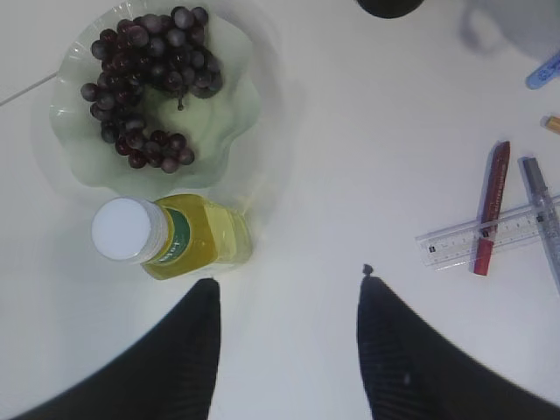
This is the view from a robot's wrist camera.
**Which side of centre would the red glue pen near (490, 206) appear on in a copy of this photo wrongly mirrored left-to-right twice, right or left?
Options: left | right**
right

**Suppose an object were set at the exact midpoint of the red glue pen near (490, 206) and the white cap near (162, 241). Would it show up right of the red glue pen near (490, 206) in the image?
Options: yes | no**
no

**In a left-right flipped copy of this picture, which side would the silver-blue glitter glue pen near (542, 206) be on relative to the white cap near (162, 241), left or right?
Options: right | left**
left

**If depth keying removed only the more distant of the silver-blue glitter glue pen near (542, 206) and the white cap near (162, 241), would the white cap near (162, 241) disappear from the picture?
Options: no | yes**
no

